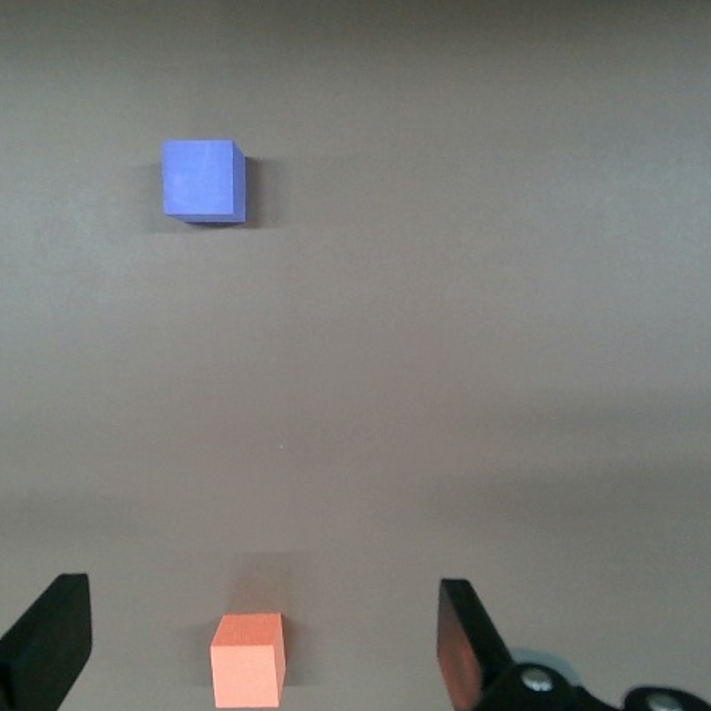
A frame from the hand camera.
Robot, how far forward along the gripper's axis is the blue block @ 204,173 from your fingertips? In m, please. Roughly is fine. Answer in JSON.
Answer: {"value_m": 0.36}
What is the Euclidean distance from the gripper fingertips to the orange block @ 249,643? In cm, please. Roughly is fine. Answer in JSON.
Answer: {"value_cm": 45}
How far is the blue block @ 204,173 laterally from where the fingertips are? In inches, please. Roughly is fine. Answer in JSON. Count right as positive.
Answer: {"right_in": -3}
